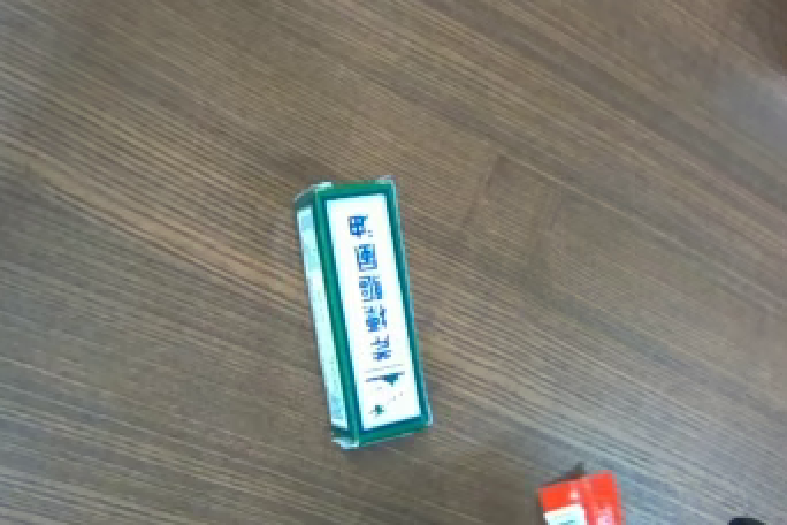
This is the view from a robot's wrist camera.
[request] Give me the width of the white printed label located at (x=364, y=240), please.
[reply] Around 2.2 centimeters.
[request] How long do you think the white printed label located at (x=364, y=240) is?
[reply] Around 8.3 centimeters.
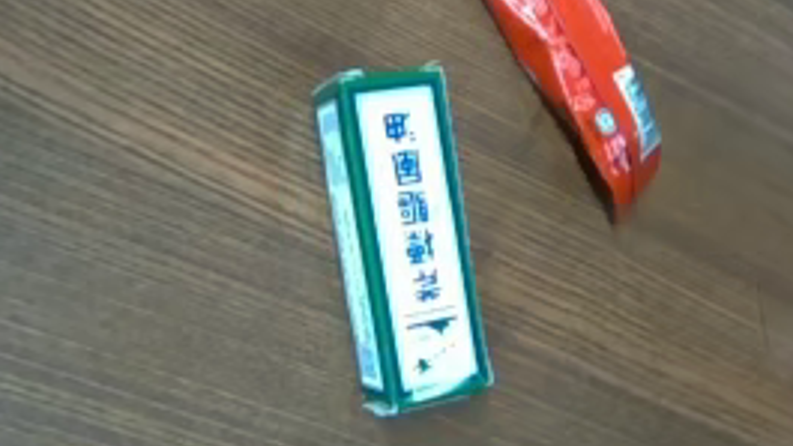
[request] Give me the width of the green packet, please.
[reply] Around 3.6 centimeters.
[request] How long do you think the green packet is?
[reply] Around 9.3 centimeters.
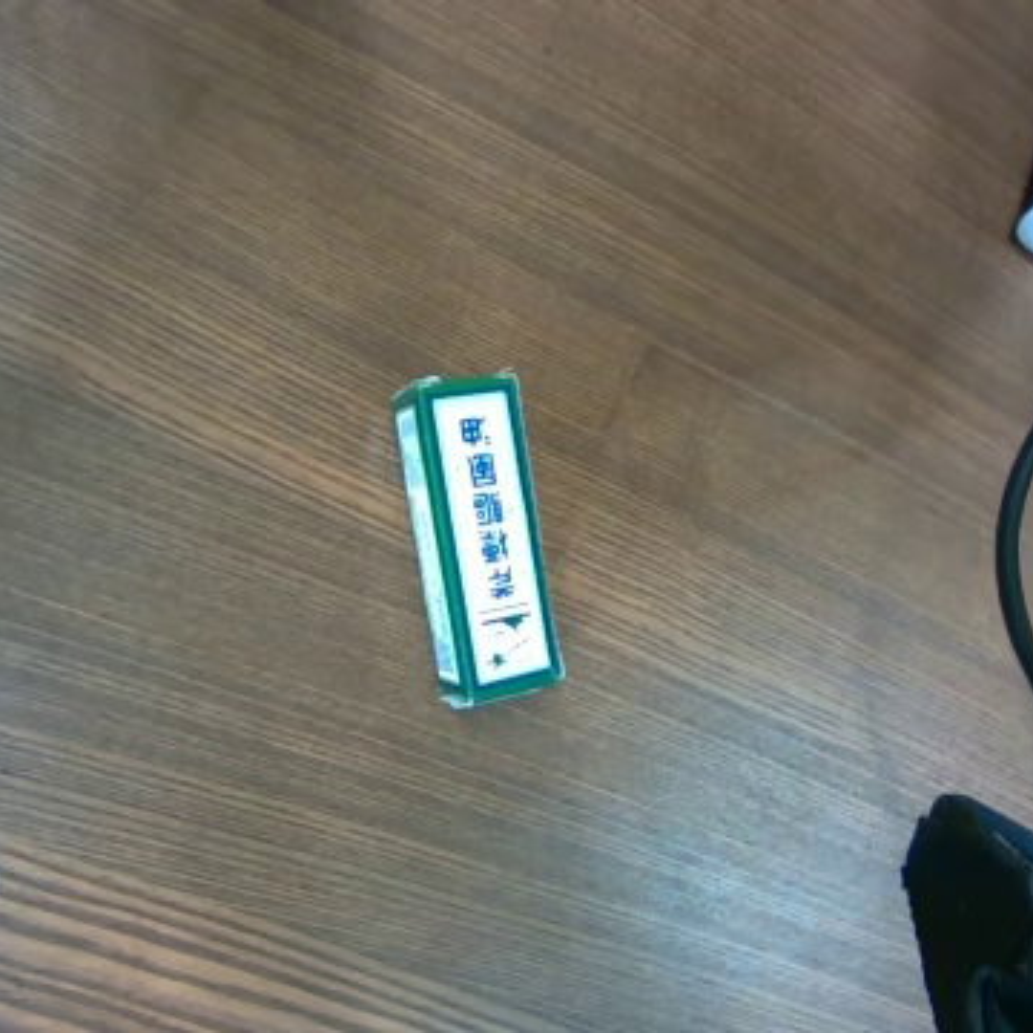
[request] Give me the width of the green box, please.
[reply] Around 3.6 centimeters.
[request] How long do you think the green box is?
[reply] Around 9.3 centimeters.
